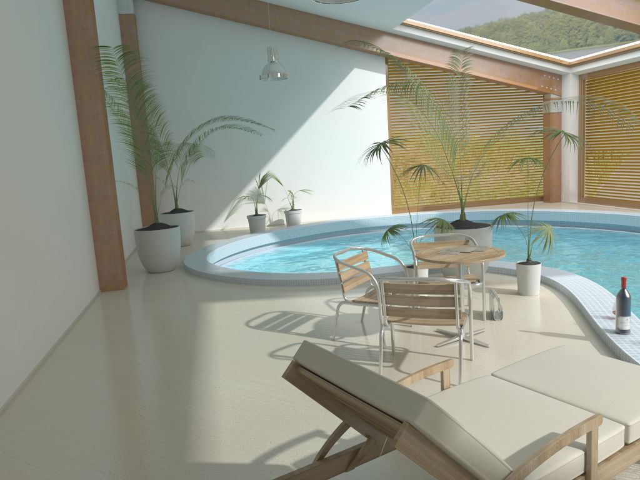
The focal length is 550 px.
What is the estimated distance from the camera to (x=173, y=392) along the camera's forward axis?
3862 millimetres

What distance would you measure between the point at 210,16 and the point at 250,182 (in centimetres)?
362

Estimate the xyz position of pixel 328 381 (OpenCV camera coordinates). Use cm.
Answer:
(3, 51, 199)

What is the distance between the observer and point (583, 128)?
13.1 metres

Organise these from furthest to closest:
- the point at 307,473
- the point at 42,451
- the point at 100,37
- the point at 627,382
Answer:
1. the point at 100,37
2. the point at 42,451
3. the point at 627,382
4. the point at 307,473

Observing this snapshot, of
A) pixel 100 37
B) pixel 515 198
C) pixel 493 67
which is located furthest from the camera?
pixel 515 198

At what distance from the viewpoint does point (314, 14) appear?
471 inches

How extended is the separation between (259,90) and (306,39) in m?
1.55

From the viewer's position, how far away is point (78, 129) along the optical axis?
675 cm

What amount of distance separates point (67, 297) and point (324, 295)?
8.77 ft

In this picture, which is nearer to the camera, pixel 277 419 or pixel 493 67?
pixel 277 419

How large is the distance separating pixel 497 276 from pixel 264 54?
795cm

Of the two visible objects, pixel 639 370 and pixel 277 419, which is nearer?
pixel 639 370

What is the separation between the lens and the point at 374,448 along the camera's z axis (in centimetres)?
240

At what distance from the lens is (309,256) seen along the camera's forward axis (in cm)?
1005

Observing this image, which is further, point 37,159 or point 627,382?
point 37,159

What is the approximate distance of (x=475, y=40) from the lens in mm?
12297

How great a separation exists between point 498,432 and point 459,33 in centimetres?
1161

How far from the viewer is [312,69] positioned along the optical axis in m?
12.5

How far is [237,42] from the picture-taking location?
39.6 feet

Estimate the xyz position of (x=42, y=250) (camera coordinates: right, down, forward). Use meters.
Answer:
(-2.47, 0.09, 4.93)

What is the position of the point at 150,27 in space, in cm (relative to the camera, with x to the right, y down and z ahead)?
(-356, -447, 1168)

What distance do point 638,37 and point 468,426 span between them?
18.2 metres
